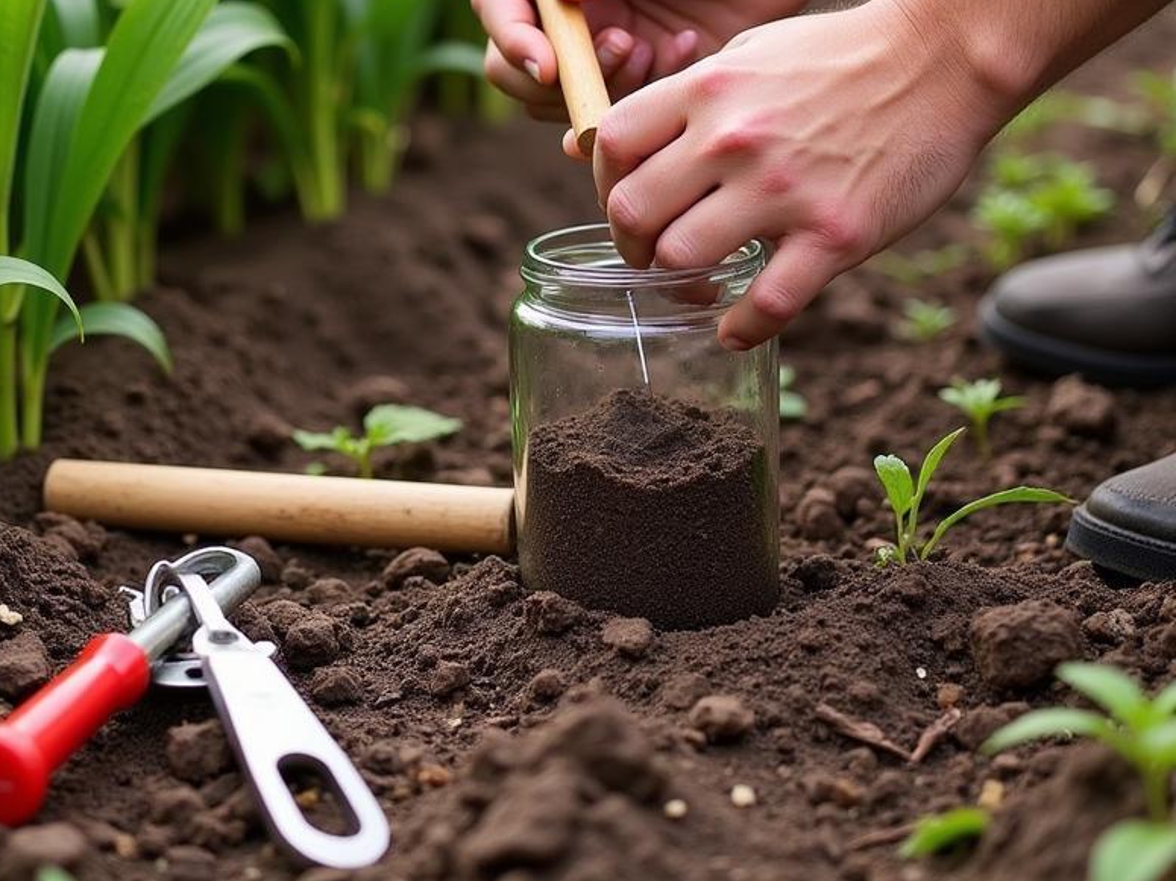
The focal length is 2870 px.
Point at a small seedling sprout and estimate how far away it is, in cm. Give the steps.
Pixel: (915, 493)
Endpoints: (891, 511), (1070, 496)
Apparent size = √((1070 − 891)² + (511 − 496)²) = 180 px
Physical size ≈ 7.0 cm
Distance = focal length × physical size ÷ apparent size = 2870 × 7.0 ÷ 180 = 111.6 cm
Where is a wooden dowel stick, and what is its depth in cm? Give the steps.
Pixel: (281, 505)
Endpoints: (44, 487), (510, 525)
Apparent size = √((510 − 44)² + (525 − 487)²) = 468 px
Physical size ≈ 19.3 cm
Distance = focal length × physical size ÷ apparent size = 2870 × 19.3 ÷ 468 = 118.4 cm
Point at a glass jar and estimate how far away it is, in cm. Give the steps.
Pixel: (641, 435)
Endpoints: (594, 225), (683, 625)
Apparent size = √((683 − 594)² + (625 − 225)²) = 410 px
Physical size ≈ 15.9 cm
Distance = focal length × physical size ÷ apparent size = 2870 × 15.9 ÷ 410 = 111.3 cm
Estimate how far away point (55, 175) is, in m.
1.233
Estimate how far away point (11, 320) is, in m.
1.213
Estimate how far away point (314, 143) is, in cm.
157.6
